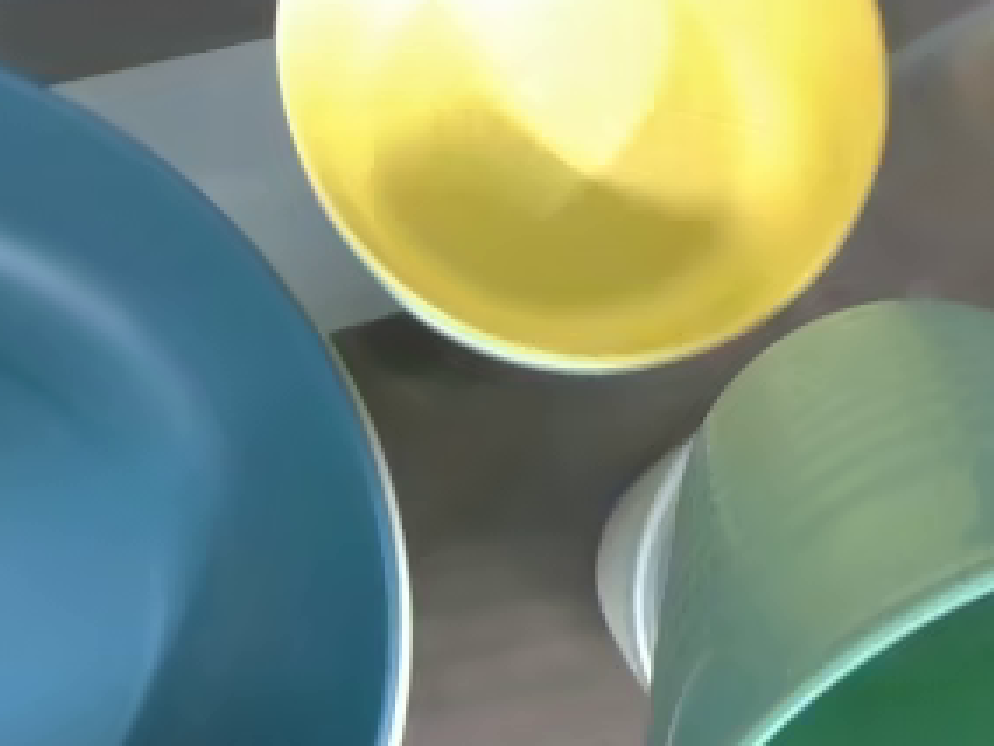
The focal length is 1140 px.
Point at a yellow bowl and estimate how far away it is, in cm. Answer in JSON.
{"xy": [579, 15], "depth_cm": 26.5}
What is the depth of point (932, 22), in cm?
32.1
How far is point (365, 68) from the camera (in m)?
0.242
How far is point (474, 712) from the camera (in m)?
0.274
